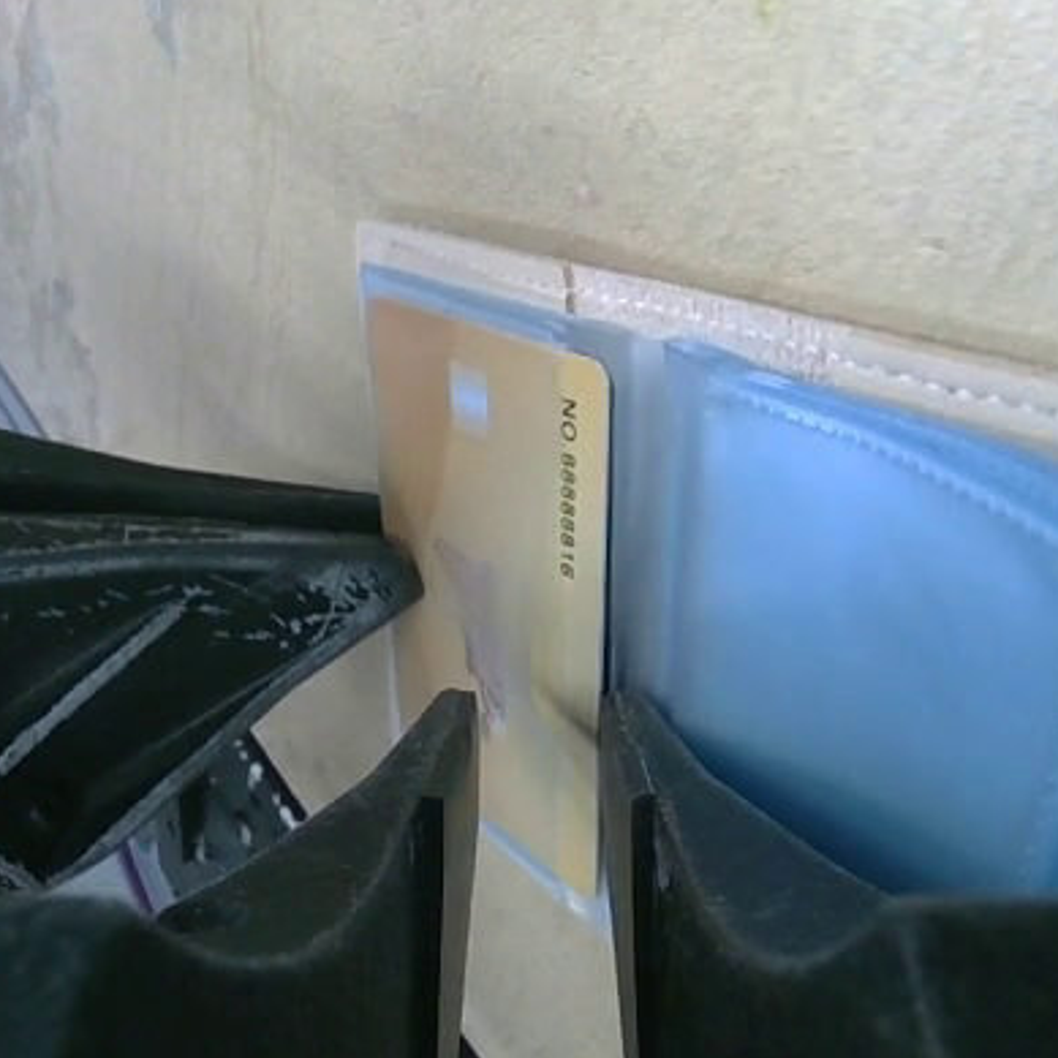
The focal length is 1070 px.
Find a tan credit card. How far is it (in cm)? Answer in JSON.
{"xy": [490, 417], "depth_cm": 17.0}
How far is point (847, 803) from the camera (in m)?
0.13
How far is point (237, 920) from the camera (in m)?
0.07
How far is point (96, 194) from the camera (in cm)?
29.7
